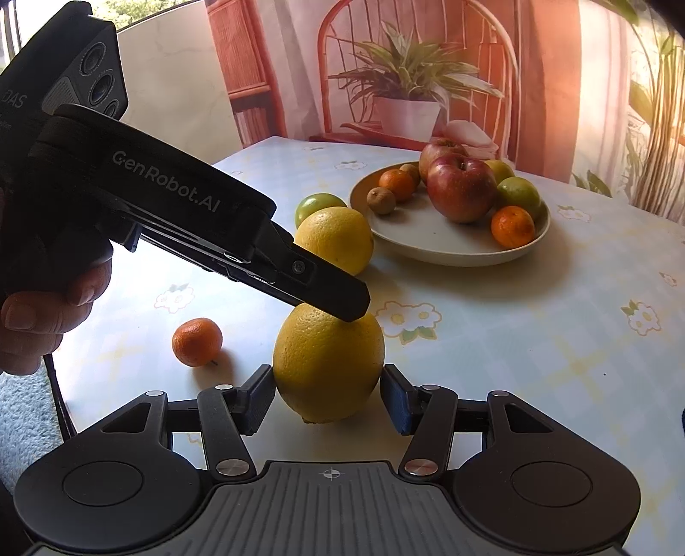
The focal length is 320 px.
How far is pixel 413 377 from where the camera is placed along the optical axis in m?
0.179

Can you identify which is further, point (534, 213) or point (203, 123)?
point (203, 123)

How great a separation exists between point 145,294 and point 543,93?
0.633 meters

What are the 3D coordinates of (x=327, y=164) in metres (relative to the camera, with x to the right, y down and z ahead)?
(-0.002, -0.202, 0.450)

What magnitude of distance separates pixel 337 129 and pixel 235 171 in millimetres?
285

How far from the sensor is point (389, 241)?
23.5 cm

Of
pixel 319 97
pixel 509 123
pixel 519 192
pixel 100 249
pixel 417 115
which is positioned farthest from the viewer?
pixel 319 97

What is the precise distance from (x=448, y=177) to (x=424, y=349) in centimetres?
14.7

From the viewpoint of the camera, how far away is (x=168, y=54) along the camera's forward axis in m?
0.706

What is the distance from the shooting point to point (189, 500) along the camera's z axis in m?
0.045

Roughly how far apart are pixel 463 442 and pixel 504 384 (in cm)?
5.2

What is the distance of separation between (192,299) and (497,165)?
322mm

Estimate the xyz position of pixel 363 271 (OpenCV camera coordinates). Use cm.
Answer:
(2.8, -2.2, 25.5)

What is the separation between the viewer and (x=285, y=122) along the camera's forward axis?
2.286 ft

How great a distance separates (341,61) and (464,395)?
64.3 cm

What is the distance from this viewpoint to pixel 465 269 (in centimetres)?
23.8

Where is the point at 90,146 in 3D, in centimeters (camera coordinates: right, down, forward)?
(-6.4, -4.1, 6.1)

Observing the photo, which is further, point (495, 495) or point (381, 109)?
point (381, 109)

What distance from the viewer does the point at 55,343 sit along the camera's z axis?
110 mm

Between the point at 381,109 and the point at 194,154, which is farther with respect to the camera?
the point at 194,154

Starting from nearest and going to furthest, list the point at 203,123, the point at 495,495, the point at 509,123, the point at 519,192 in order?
the point at 495,495 < the point at 519,192 < the point at 509,123 < the point at 203,123

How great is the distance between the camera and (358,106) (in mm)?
580

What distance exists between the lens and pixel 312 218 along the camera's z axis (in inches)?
8.95
